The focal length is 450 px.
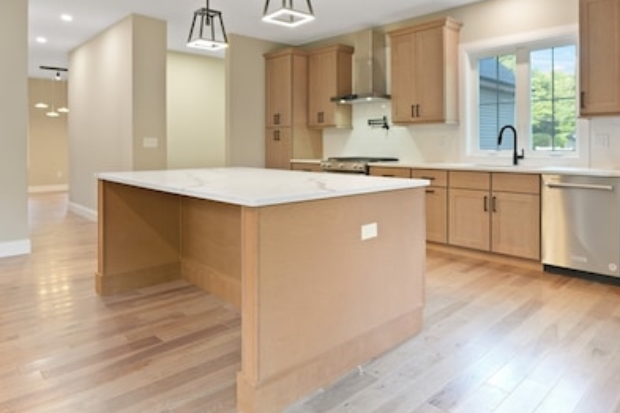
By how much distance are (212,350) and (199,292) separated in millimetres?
1000

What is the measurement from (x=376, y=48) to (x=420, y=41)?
869 millimetres

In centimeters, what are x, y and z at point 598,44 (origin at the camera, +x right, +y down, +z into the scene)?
(239, -134, 342)

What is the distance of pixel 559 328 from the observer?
267 cm

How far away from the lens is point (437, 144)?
5.04 metres

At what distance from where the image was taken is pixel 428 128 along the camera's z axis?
5.11 m

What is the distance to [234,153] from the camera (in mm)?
6389

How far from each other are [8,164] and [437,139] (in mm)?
4442

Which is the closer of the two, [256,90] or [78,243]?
[78,243]

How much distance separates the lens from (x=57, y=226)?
253 inches

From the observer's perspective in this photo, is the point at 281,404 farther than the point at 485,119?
No

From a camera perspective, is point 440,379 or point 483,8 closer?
point 440,379

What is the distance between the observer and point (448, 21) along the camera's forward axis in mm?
4518

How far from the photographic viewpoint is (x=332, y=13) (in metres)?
5.09

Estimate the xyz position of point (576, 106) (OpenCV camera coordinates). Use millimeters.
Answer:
(2466, -924, 3887)

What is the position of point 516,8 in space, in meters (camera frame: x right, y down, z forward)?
(2.07, -1.98, 4.16)

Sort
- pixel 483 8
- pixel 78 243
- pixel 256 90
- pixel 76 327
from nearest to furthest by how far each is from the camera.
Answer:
pixel 76 327 → pixel 483 8 → pixel 78 243 → pixel 256 90

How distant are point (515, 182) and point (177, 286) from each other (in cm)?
293

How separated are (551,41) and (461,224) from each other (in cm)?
196

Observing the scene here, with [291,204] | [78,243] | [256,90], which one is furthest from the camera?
[256,90]

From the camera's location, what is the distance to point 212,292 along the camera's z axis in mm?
3466

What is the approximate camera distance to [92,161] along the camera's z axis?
6.80 meters

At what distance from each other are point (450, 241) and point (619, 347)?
2054 mm
